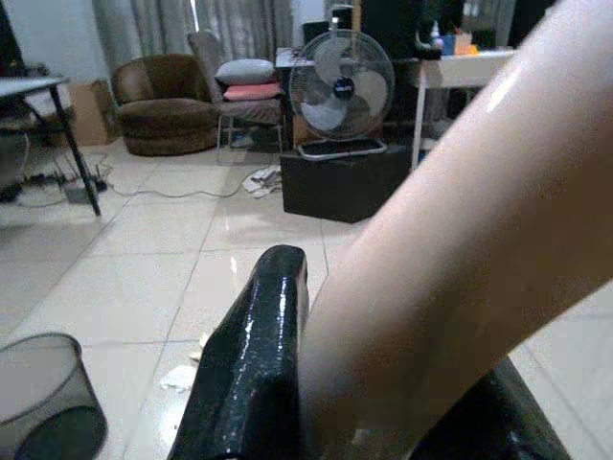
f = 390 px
Query: How far off is point 103,409 from whoever took this picture (inches)?
Result: Approximately 37.3 inches
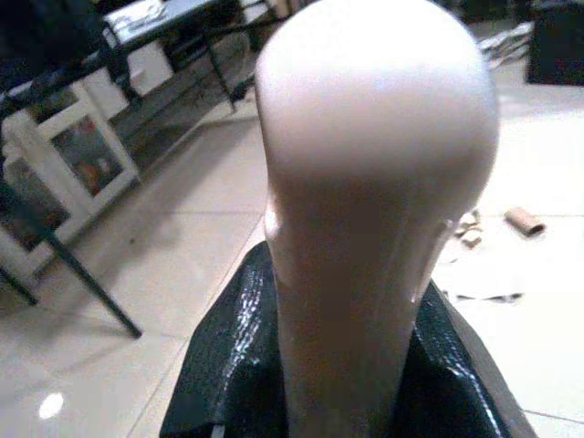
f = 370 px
Query: How far off is point 261,301 from whoever took this picture (inches)?
Result: Approximately 2.4 inches
